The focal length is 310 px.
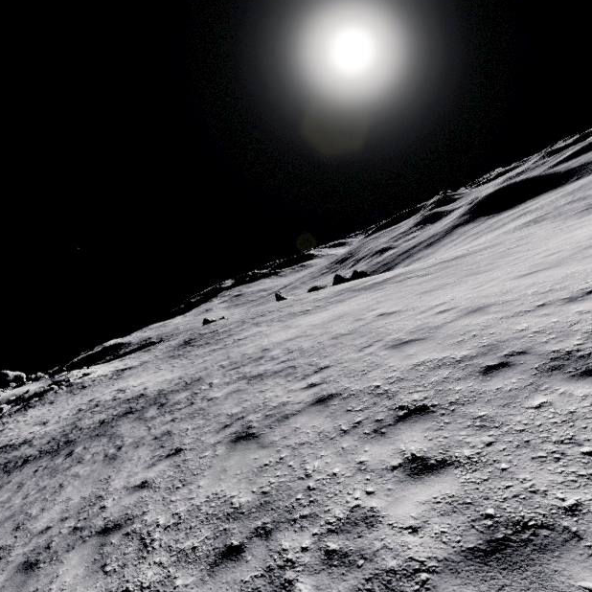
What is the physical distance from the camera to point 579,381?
334cm

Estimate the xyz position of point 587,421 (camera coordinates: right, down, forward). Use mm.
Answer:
(2636, 1137, 2802)

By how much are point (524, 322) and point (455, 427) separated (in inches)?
114

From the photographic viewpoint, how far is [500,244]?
18203 mm

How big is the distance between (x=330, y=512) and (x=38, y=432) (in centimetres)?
2598

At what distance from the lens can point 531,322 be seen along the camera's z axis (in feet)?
17.0

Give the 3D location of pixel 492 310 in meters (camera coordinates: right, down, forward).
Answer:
(4.20, 0.33, 6.58)

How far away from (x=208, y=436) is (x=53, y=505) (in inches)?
174

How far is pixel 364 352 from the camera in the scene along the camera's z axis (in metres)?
7.93

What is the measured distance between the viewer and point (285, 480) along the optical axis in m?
4.20

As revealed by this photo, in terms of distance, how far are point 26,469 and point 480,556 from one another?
17250 mm

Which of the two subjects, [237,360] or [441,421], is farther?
[237,360]

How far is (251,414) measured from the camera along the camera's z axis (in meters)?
7.38

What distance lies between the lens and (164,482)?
5989 mm

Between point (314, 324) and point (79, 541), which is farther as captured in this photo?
point (314, 324)

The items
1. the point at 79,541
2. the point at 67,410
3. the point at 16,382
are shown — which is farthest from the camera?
the point at 16,382

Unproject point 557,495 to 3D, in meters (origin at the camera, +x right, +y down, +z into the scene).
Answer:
(1.94, 1.49, 2.30)

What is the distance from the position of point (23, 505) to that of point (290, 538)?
1001 cm

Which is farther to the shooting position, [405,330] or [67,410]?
[67,410]

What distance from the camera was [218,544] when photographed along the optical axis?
3.63 m

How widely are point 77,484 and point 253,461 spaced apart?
21.8 feet

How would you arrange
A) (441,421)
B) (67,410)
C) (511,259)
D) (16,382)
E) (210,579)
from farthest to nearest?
(16,382), (67,410), (511,259), (441,421), (210,579)

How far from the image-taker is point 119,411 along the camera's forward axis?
649 inches
